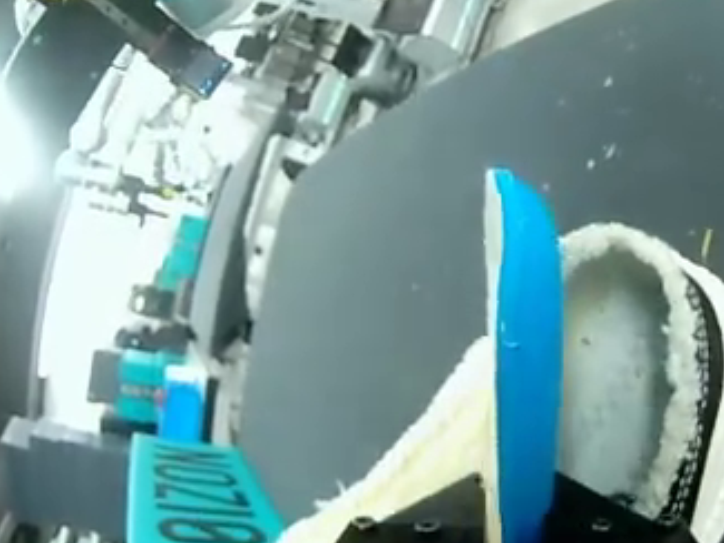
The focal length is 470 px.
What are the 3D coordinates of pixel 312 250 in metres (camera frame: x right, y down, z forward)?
(-0.053, -0.022, 0.497)

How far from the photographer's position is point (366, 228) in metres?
0.38

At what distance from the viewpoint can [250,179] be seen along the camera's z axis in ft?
4.19

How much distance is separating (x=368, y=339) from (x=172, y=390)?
1214mm

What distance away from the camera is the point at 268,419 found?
51.1 cm

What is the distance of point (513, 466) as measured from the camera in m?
0.08

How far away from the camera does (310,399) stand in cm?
39.8

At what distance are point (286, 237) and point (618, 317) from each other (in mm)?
546

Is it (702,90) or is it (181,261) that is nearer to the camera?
(702,90)

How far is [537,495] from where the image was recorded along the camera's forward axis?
8.2 cm

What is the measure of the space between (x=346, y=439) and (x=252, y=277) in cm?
99.7

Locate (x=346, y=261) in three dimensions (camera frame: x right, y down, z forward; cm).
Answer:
(-1.3, -0.8, 39.7)

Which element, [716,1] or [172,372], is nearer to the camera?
[716,1]

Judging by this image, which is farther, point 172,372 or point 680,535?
point 172,372

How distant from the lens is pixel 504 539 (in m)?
0.08

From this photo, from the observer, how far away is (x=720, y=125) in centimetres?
12.4

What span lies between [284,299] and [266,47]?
12.190 feet
